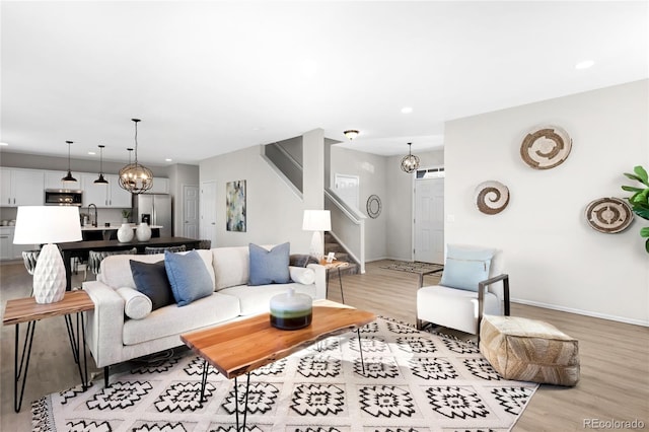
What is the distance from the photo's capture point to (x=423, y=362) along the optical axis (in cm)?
270

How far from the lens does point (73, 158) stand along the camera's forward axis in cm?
895

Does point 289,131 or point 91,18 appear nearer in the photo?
point 91,18

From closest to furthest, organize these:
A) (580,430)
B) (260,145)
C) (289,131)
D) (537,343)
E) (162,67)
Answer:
(580,430)
(537,343)
(162,67)
(289,131)
(260,145)

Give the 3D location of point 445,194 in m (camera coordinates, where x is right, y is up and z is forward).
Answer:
(1.95, 0.35, 5.29)

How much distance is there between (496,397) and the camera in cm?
220

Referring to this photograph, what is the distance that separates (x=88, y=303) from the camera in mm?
2342

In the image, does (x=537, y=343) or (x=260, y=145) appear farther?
(x=260, y=145)

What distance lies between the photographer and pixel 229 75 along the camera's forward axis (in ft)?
11.6

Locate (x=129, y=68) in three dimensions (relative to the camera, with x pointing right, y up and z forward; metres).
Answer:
(-2.00, 1.51, 3.36)

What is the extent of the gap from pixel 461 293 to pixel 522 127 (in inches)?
105

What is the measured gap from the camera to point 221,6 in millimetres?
2326

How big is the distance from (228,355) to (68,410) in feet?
3.82

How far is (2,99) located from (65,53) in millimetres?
2207

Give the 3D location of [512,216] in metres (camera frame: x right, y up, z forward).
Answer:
(2.62, -0.01, 4.56)

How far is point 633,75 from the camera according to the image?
353 cm

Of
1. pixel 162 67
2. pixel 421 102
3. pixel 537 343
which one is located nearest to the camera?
pixel 537 343

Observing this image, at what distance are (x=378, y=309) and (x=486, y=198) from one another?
2.29 metres

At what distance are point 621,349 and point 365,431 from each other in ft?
8.92

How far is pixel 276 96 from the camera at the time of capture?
4168 millimetres

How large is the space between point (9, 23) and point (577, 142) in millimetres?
5785

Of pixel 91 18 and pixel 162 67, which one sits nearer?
pixel 91 18

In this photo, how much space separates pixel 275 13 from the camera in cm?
241
